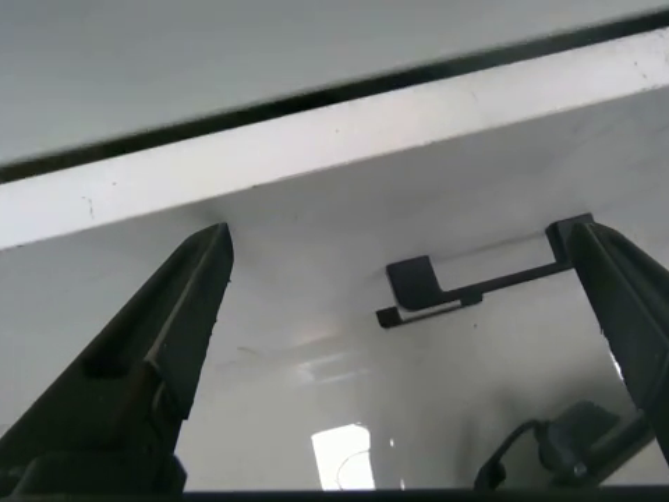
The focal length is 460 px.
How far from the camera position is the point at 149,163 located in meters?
0.120

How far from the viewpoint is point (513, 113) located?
0.114 metres

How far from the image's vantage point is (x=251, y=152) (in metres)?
0.118

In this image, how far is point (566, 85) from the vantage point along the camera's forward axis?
0.116 metres

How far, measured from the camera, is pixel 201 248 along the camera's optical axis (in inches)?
4.54

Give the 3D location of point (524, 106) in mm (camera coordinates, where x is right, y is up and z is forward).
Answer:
(49, 37, 114)

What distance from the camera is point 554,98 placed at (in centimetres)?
11.5

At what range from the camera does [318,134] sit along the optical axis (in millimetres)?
118

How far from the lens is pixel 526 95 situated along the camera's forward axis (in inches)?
4.53

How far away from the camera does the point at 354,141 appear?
0.382 ft
